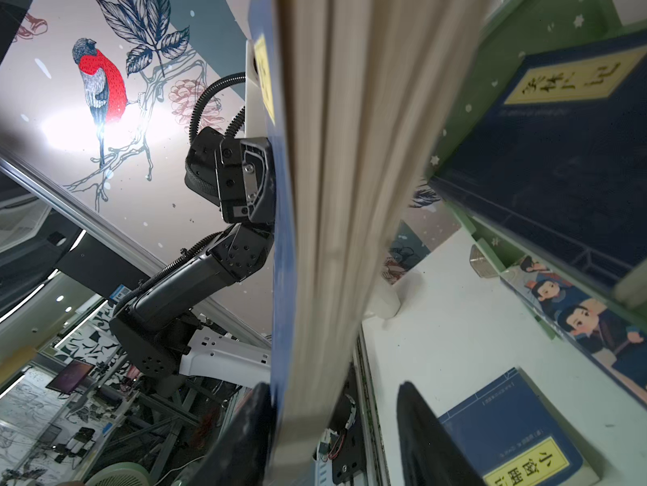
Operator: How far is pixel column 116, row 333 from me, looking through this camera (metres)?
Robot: Roughly 0.394 metres.
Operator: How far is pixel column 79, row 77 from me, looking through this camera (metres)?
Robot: Roughly 0.601 metres.
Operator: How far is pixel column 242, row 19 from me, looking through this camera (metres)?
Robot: Roughly 0.560 metres.
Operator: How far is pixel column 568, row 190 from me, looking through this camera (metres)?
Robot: Roughly 0.137 metres.
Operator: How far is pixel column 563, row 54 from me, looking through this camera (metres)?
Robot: Roughly 0.194 metres.
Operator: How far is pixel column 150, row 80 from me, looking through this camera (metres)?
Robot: Roughly 0.603 metres.
